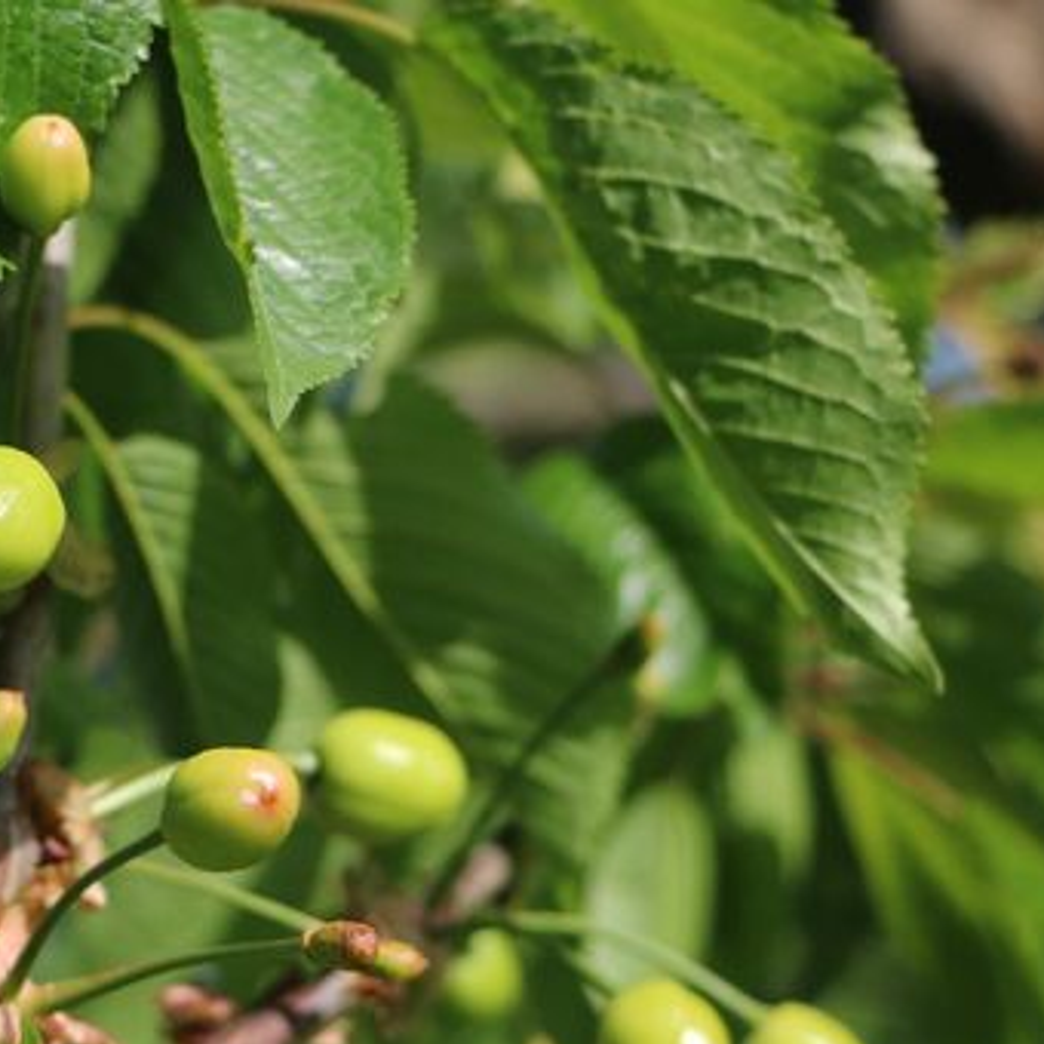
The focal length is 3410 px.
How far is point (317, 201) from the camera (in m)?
0.268
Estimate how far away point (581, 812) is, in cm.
32.5
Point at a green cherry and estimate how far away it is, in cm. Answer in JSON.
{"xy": [388, 775], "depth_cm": 28.5}
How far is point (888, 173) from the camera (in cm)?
29.7
